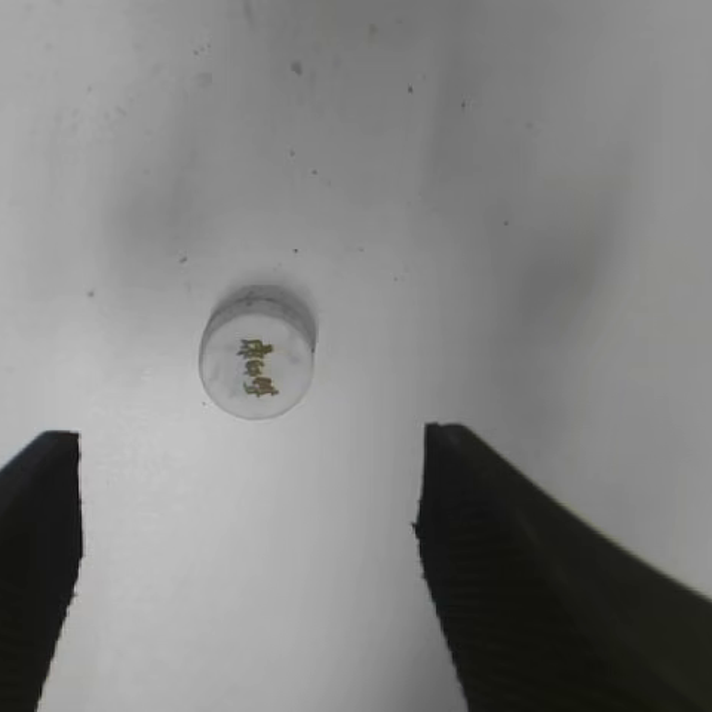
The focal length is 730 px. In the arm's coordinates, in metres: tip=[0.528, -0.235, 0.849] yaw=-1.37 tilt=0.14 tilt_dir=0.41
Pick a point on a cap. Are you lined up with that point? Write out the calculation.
Cap: at (257, 355)
Going straight down, the gripper lands at: (258, 362)
Offset right in the image ≈ 0.000 m
Offset up in the image ≈ 0.001 m
Image right, in the arm's axes = (cos(yaw), sin(yaw)) = (cos(-1.37), sin(-1.37)) = (0.199, -0.980)
Image up, in the arm's axes = (-sin(yaw), cos(yaw)) = (0.980, 0.199)
Move = offset right × image right + offset up × image up = 0.000 × (0.199, -0.980) + 0.001 × (0.980, 0.199) = (0.001, 0.000) m
New position = tip + move = (0.528, -0.235) + (0.001, 0.000) = (0.529, -0.235) m
Length of the move = √(0.001² + 0.000²) = 0.001 m
Lined up (within 0.02 m)? 0.001 < 0.02, so yes
